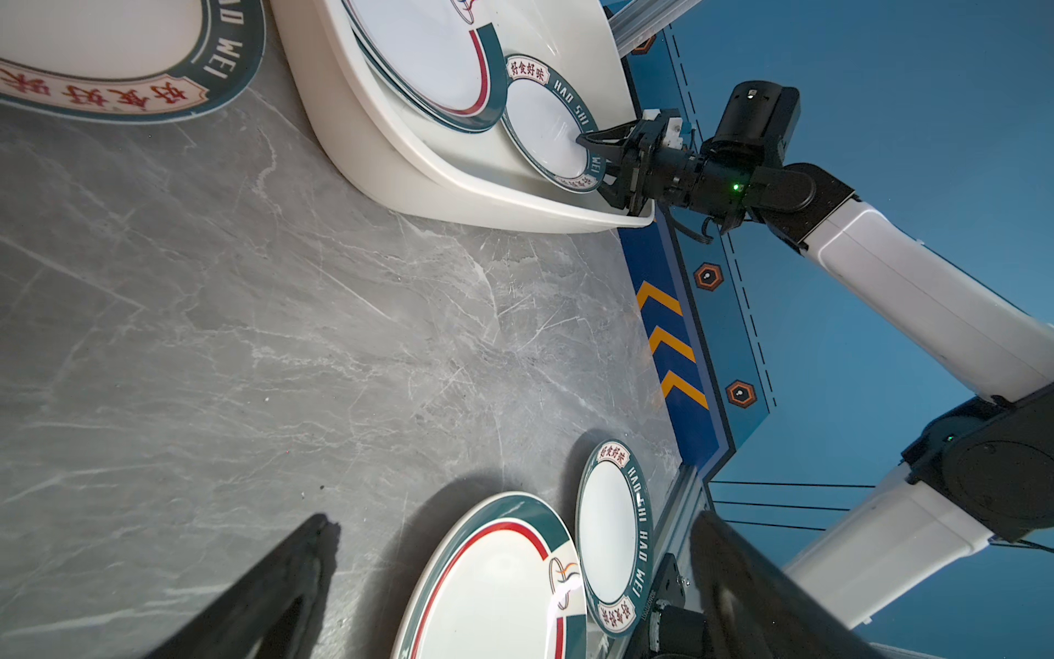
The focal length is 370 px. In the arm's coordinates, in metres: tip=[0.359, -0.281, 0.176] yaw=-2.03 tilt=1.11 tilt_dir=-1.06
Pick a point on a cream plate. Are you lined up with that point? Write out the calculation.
Cream plate: pixel (104, 60)
Where the gripper would land if lowered vertically: (276, 507)
Error right in the image: about -0.113 m
Error up in the image: about 0.186 m
Image right, in the arm's axes = (cos(yaw), sin(yaw)) = (cos(-2.03), sin(-2.03)) = (-0.443, -0.896)
Image up, in the arm's axes = (-sin(yaw), cos(yaw)) = (0.896, -0.443)
Move = error right * image right + error up * image up = -0.113 * (-0.443, -0.896) + 0.186 * (0.896, -0.443) = (0.217, 0.019) m
Goal = tip + move = (0.359, -0.281) + (0.217, 0.019) = (0.576, -0.262) m
Length of the move = sqrt(0.217^2 + 0.019^2) = 0.218 m
Lined up (within 0.02 m)? 0.218 >= 0.02, so no
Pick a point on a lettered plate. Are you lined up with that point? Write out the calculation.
Lettered plate: pixel (499, 598)
Where the gripper would land if lowered vertically: (276, 507)
Error right in the image: about 0.174 m
Error up in the image: about -0.071 m
Image right, in the arm's axes = (cos(yaw), sin(yaw)) = (cos(-2.03), sin(-2.03)) = (-0.443, -0.896)
Image up, in the arm's axes = (-sin(yaw), cos(yaw)) = (0.896, -0.443)
Move = error right * image right + error up * image up = 0.174 * (-0.443, -0.896) + (-0.071) * (0.896, -0.443) = (-0.141, -0.124) m
Goal = tip + move = (0.359, -0.281) + (-0.141, -0.124) = (0.218, -0.405) m
Length of the move = sqrt((-0.141)^2 + (-0.124)^2) = 0.188 m
Lined up (within 0.02 m)? 0.188 >= 0.02, so no
